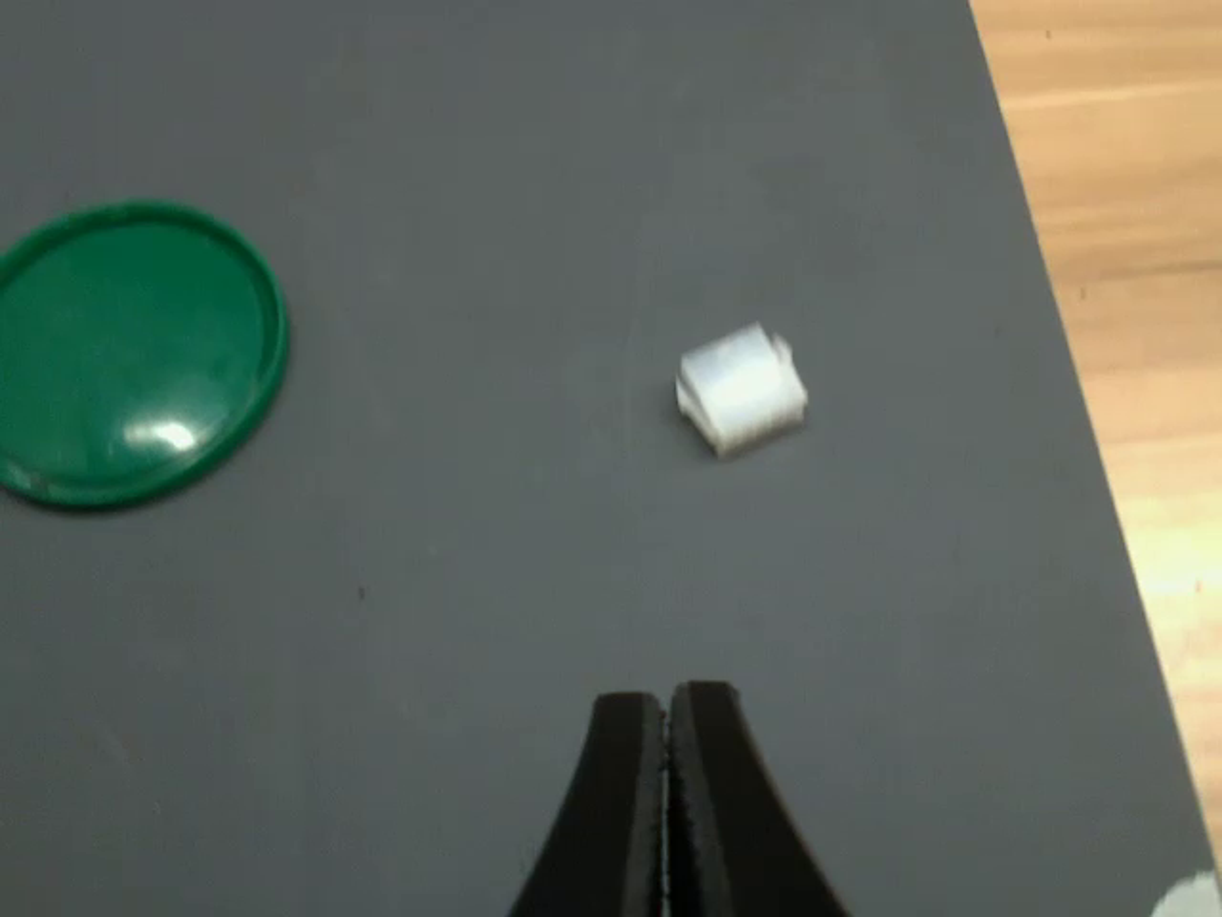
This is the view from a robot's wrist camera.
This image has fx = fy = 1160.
How wide does the hand have to open to take the small pale block?
A: 3.1cm
B: 1.6cm
C: 6.1cm
=> A
In this picture, how far from the camera is the small pale block?
A: 10.5cm
B: 29.0cm
C: 17.4cm
=> B
